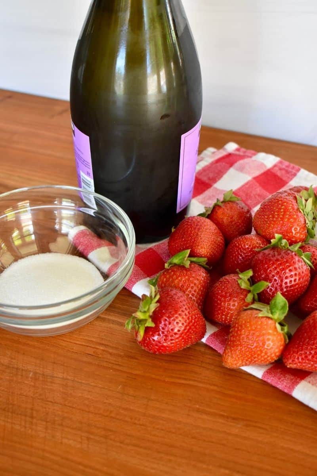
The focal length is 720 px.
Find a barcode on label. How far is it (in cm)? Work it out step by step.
Position in the image: (88, 187)
Endpoints: (81, 170), (93, 207)
Apparent size = √((93 - 81)² + (207 - 170)²) = 39 px
Actual size ≈ 2.6 cm
Distance from the camera = focal length × actual size / apparent size = 720 × 2.6 / 39 = 48.0 cm
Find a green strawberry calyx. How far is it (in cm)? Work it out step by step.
Position in the image: (180, 262)
Endpoints: (147, 281), (206, 258)
Apparent size = √((206 - 147)² + (281 - 258)²) = 63 px
Actual size ≈ 3.8 cm
Distance from the camera = focal length × actual size / apparent size = 720 × 3.8 / 63 = 43.4 cm
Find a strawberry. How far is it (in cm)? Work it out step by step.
Position in the image: (166, 321)
Endpoints: (127, 320), (205, 323)
Apparent size = √((205 - 127)² + (323 - 320)²) = 78 px
Actual size ≈ 4.4 cm
Distance from the camera = focal length × actual size / apparent size = 720 × 4.4 / 78 = 40.6 cm
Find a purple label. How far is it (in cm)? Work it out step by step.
Position in the image: (188, 166)
Endpoints: (180, 210), (199, 121)
Apparent size = √((199 - 180)² + (210 - 121)²) = 91 px
Actual size ≈ 6.0 cm
Distance from the camera = focal length × actual size / apparent size = 720 × 6.0 / 91 = 47.5 cm
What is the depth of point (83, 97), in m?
0.451
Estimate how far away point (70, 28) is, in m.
0.611
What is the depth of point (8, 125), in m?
0.637
